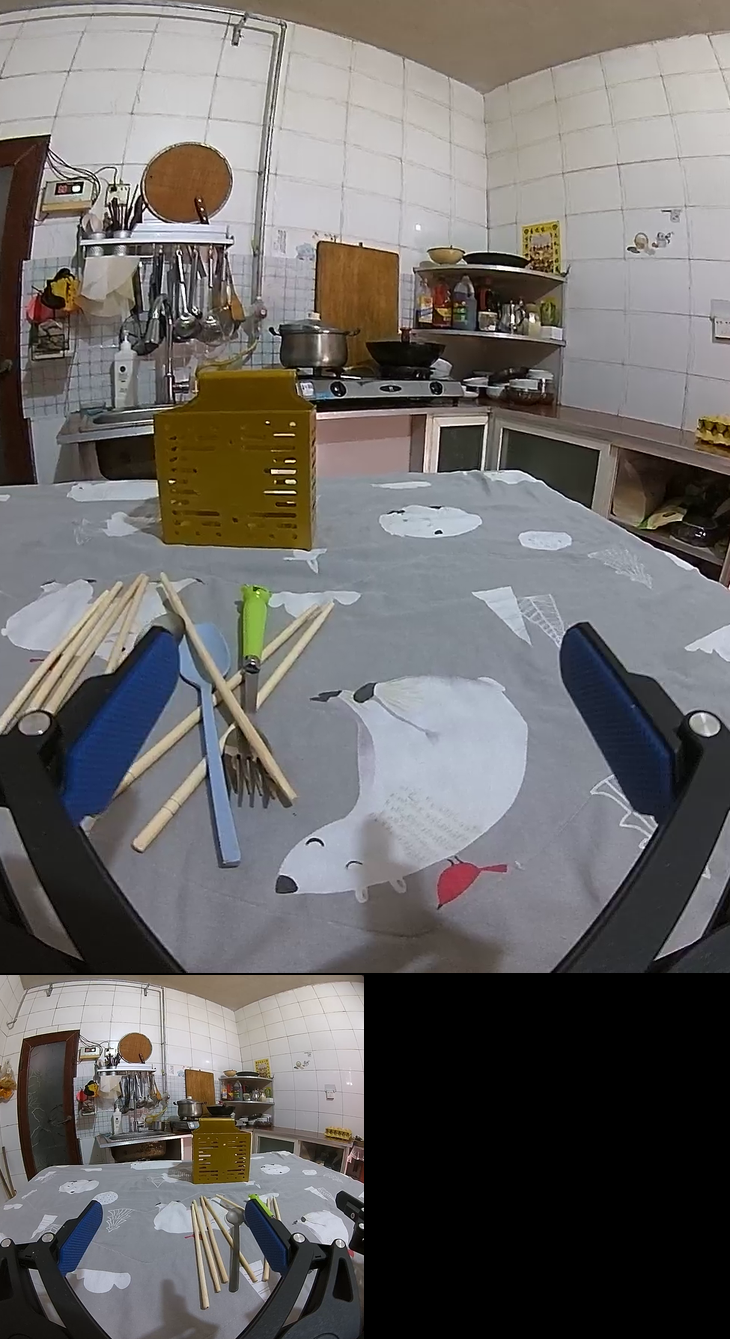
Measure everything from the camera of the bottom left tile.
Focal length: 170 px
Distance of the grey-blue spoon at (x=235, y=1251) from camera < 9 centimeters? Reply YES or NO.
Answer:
NO
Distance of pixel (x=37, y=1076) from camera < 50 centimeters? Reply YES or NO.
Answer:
NO
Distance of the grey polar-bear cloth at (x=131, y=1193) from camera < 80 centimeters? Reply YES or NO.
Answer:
YES
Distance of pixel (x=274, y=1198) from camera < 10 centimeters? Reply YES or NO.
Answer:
NO
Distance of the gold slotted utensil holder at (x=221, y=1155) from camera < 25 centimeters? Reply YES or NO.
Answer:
NO
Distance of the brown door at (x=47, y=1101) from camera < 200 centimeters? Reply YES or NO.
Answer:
YES
